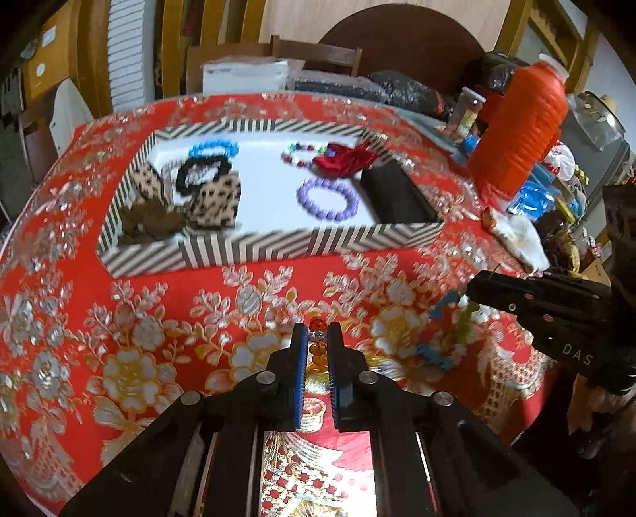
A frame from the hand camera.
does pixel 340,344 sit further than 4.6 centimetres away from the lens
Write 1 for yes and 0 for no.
1
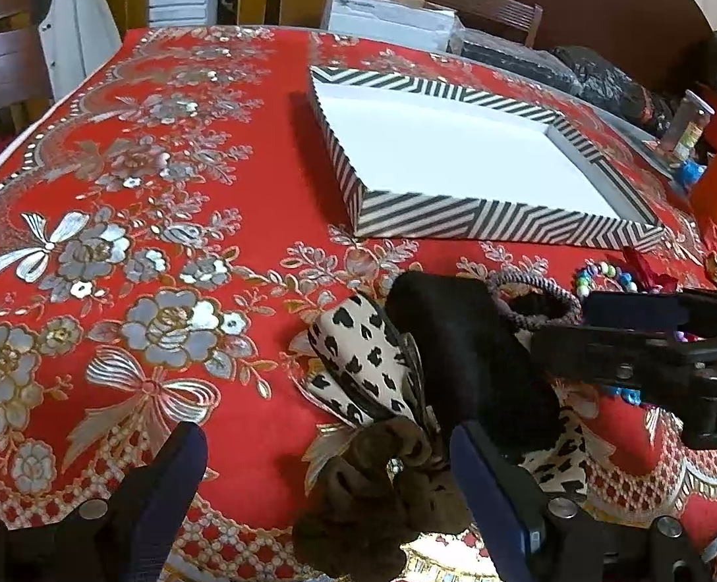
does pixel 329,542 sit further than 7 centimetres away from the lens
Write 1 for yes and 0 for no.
1
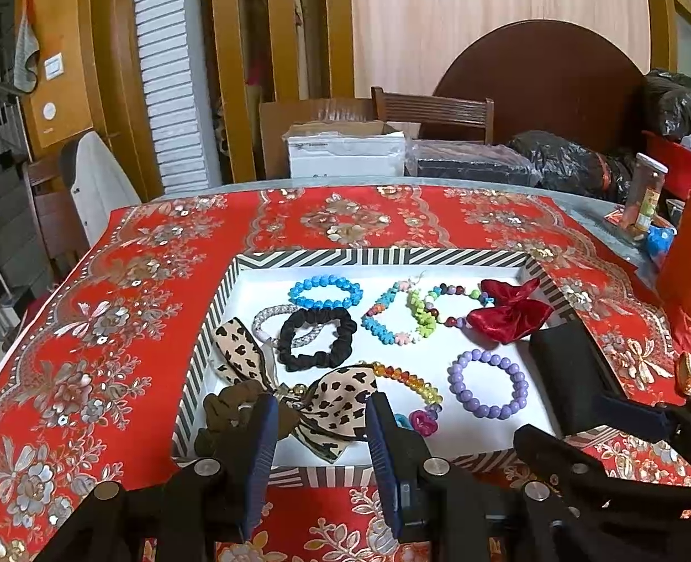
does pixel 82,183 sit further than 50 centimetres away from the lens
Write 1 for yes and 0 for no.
1
